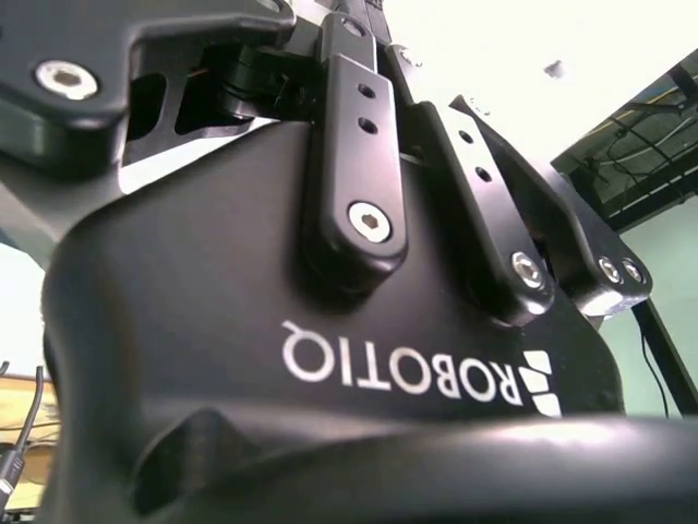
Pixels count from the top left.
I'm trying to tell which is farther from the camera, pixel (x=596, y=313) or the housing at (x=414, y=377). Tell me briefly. Of pixel (x=596, y=313) and the housing at (x=414, y=377), the camera is farther from pixel (x=596, y=313).
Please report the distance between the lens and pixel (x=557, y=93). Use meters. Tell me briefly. The camera is separated from pixel (x=557, y=93) by 0.178 m.
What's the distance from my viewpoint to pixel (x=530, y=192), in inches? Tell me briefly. Pixel (x=530, y=192) lies at roughly 4.8 in from the camera.
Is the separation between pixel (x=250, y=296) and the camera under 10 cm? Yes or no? yes
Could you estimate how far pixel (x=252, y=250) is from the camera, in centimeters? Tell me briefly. From where the picture was taken, pixel (x=252, y=250) is about 7.1 cm away.
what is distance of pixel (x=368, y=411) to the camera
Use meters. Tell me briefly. The estimated depth of pixel (x=368, y=411) from the camera is 0.063 m.
